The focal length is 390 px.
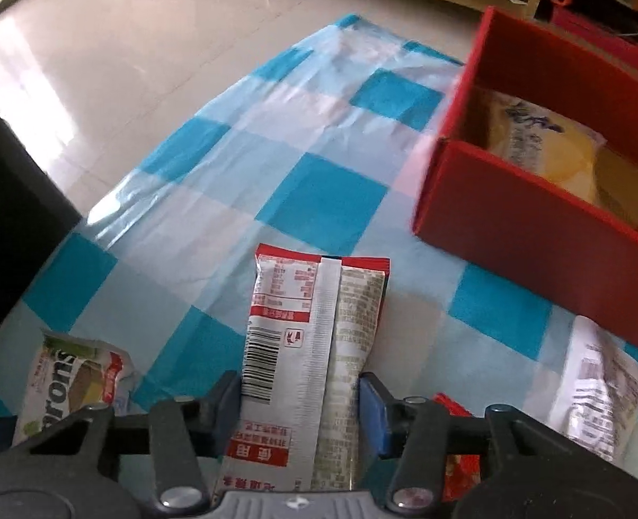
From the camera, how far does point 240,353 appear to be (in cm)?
17.4

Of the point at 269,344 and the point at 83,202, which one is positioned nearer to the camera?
the point at 269,344

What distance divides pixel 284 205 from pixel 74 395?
143 millimetres

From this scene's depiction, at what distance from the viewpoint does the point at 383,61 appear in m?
0.29

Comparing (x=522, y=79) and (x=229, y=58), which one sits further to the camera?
(x=229, y=58)

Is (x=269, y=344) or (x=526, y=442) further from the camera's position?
(x=269, y=344)

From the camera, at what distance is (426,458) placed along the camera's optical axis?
0.07m

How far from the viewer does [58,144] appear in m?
0.66

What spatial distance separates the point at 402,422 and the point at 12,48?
5.803 feet

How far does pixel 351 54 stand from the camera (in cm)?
29.0

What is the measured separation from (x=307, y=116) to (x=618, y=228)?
193 millimetres

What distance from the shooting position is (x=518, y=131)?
0.22 m

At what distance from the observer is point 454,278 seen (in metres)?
0.19

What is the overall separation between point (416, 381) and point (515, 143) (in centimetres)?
15.1

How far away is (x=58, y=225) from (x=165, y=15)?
3.189 ft

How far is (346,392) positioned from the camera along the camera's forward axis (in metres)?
0.13

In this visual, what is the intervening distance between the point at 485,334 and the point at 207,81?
722mm

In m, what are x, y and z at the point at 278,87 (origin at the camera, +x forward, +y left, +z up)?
(0.265, 0.028, 0.124)

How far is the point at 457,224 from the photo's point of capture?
0.584 feet

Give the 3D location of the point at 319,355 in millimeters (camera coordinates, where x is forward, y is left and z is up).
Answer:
(131, 0, -33)

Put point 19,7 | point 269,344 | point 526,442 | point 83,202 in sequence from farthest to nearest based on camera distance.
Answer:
point 19,7 → point 83,202 → point 269,344 → point 526,442

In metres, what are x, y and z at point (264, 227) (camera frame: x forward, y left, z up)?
(0.205, 0.028, 0.017)

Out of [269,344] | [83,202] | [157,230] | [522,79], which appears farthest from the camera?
[83,202]
